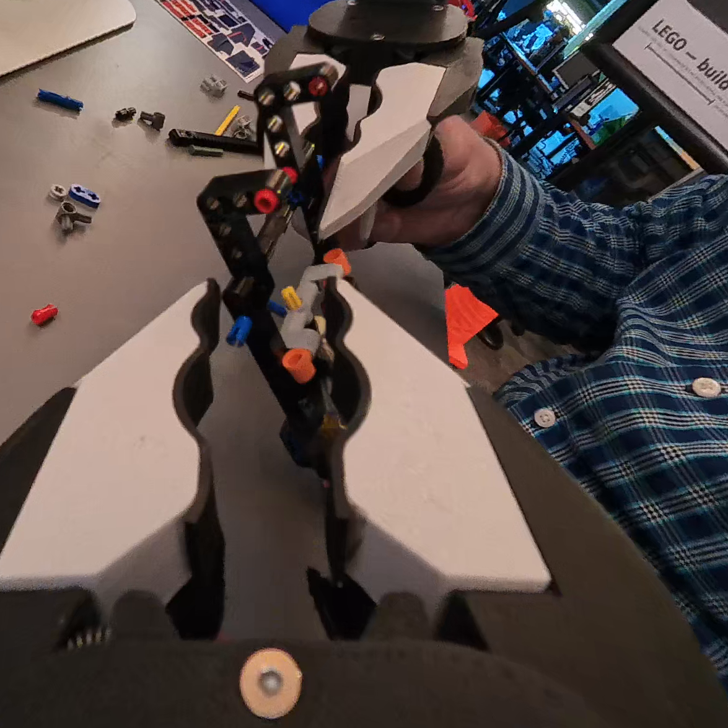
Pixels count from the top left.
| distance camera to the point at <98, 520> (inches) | 2.5 |
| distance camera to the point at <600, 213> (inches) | 16.9 |
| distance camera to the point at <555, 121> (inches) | 151.5 |
